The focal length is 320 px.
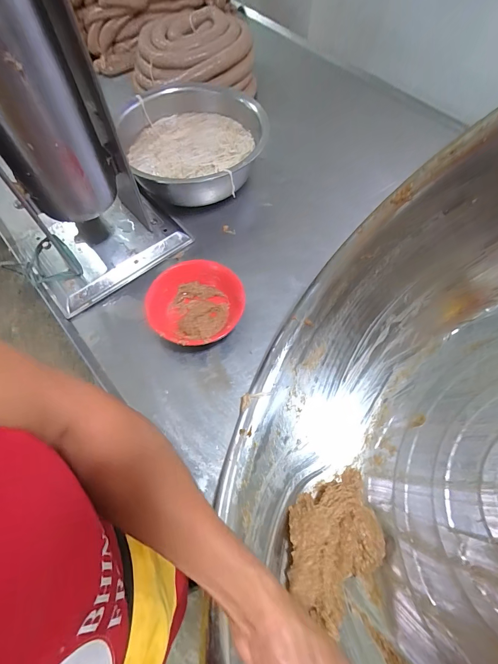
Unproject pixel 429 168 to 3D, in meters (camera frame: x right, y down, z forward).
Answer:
(0.221, -0.201, 0.387)

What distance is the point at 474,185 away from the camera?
0.37 meters

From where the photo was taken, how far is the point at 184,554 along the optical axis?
0.27m

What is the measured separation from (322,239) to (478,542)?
0.53 m

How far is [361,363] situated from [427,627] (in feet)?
1.05

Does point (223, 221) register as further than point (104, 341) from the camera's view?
Yes

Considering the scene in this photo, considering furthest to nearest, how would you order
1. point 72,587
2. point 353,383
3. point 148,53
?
point 148,53, point 353,383, point 72,587

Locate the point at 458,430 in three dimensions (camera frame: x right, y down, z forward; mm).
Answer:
(264, 124, 398)

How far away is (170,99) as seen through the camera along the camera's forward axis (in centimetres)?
73.3

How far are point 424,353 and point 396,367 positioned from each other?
0.05 m

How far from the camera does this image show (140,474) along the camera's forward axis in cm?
27.3

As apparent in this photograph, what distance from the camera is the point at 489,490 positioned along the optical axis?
1.111 ft

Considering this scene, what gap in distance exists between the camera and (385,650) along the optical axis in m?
0.34

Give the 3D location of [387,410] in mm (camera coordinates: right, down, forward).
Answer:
(219, 124, 497)

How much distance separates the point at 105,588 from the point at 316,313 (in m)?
0.42

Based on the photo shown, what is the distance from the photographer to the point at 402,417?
47.3cm

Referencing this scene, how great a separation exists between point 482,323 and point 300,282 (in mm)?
307

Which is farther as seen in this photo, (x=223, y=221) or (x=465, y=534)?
(x=223, y=221)

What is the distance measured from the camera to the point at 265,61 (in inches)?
35.41

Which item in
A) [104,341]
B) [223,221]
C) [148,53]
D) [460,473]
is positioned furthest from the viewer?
[148,53]

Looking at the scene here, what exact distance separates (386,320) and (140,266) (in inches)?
18.69

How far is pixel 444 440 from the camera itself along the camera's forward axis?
0.41m

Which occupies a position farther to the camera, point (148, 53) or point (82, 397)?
point (148, 53)
